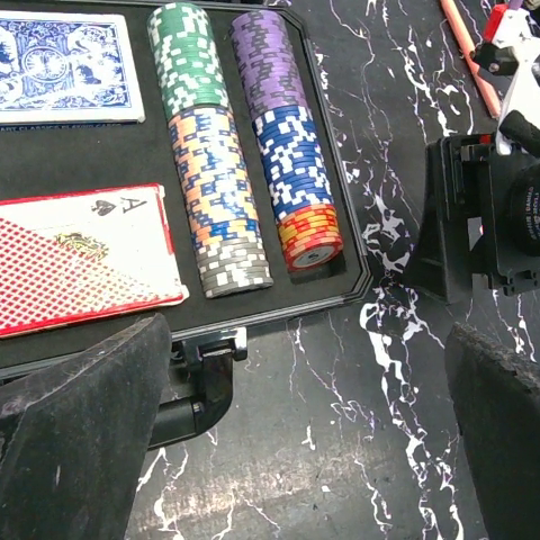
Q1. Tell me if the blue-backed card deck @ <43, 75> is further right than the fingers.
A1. no

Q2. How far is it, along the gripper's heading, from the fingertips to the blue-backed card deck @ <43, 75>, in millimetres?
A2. approximately 163 millimetres

